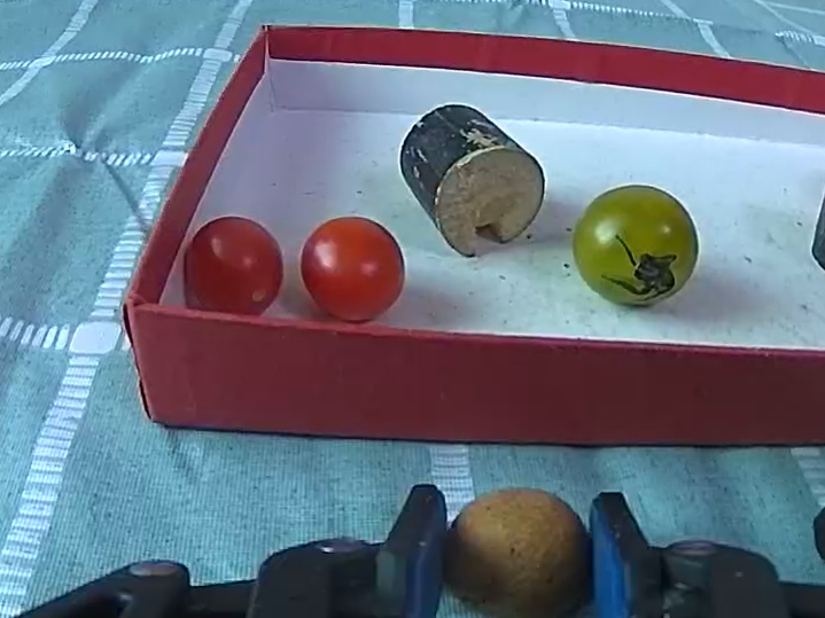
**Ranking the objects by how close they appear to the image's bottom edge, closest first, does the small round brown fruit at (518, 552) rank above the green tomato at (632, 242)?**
yes

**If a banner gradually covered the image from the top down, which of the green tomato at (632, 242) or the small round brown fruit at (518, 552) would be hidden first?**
the green tomato

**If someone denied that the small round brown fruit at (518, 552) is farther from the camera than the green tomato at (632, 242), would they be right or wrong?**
right

